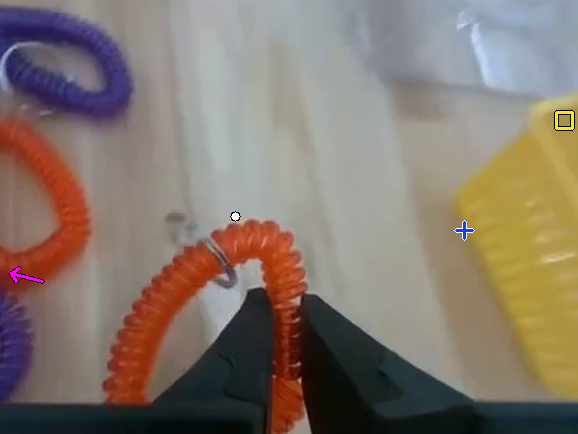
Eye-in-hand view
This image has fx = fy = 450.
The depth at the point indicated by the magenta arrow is 0.13m.
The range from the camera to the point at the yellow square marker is 0.17m.
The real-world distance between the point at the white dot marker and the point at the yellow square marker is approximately 0.12m.
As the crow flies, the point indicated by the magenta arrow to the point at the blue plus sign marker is 0.18m.
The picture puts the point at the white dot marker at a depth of 0.17m.
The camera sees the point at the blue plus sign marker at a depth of 0.21m.
